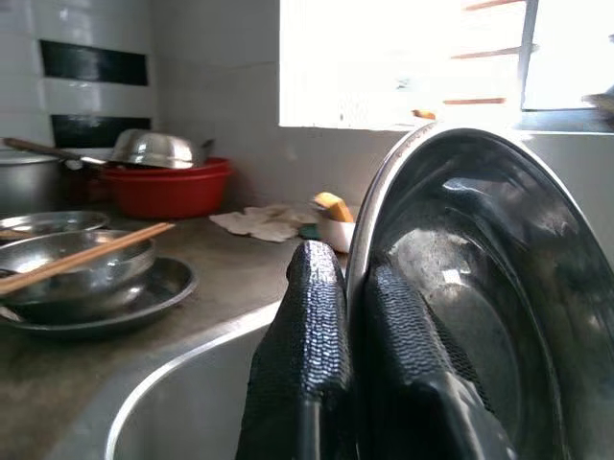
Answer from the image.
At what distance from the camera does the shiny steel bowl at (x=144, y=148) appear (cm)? approx. 79.1 cm
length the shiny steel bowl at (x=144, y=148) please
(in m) approx. 0.183 m
